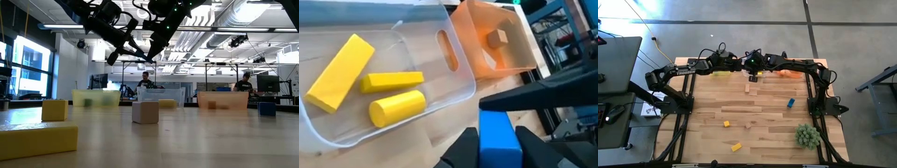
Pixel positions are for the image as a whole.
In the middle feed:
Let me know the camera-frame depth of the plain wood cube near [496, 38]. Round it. About 52 centimeters.
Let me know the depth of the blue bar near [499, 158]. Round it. About 8 centimeters.
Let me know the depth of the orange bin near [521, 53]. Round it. About 53 centimeters.
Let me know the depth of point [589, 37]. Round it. About 143 centimeters.
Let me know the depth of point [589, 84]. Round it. About 12 centimeters.
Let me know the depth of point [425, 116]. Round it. About 35 centimeters.
